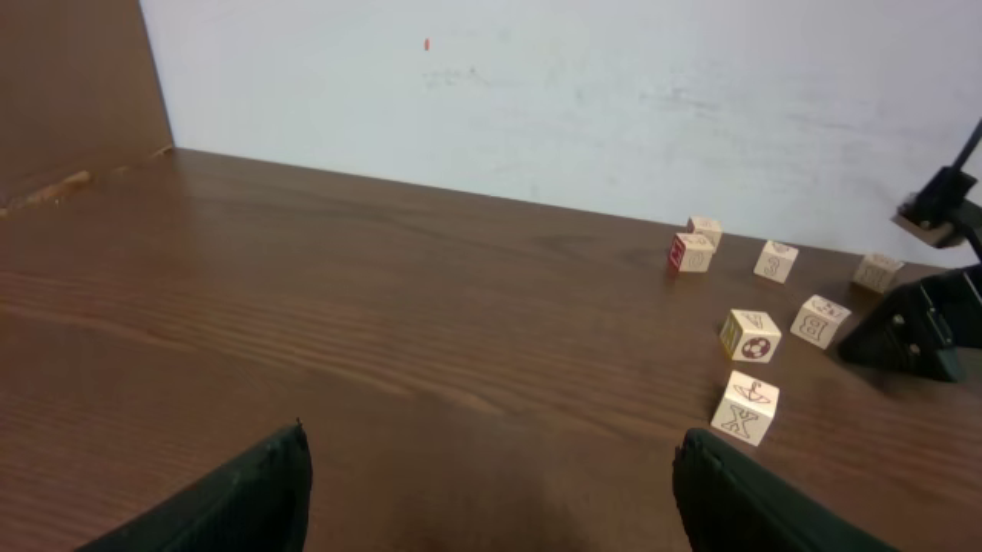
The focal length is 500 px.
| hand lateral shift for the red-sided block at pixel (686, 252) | 18.7 centimeters right |
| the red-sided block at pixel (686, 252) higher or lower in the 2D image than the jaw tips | higher |
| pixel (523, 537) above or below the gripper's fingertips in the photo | below |
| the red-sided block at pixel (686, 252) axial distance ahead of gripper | 37.7 centimeters |
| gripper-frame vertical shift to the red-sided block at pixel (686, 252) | 12.0 centimeters down |
